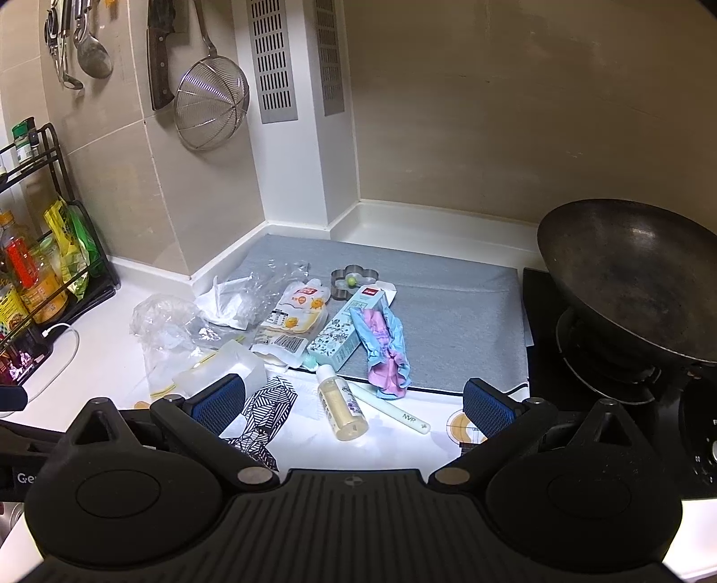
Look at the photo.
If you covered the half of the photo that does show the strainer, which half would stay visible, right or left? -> right
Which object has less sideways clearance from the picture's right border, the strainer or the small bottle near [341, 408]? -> the small bottle
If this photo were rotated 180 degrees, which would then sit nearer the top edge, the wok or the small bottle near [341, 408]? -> the small bottle
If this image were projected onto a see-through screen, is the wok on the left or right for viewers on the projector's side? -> right
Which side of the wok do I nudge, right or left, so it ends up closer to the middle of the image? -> right
